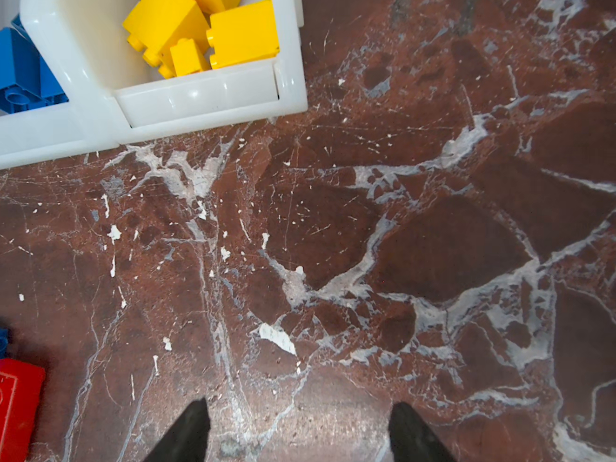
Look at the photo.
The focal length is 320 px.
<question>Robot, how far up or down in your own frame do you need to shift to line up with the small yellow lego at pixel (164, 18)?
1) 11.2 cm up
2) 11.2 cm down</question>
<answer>1</answer>
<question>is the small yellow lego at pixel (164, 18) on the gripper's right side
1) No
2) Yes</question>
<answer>1</answer>
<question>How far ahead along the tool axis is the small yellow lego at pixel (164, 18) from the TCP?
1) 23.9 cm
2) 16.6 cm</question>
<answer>2</answer>
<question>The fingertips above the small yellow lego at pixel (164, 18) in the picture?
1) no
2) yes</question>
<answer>1</answer>
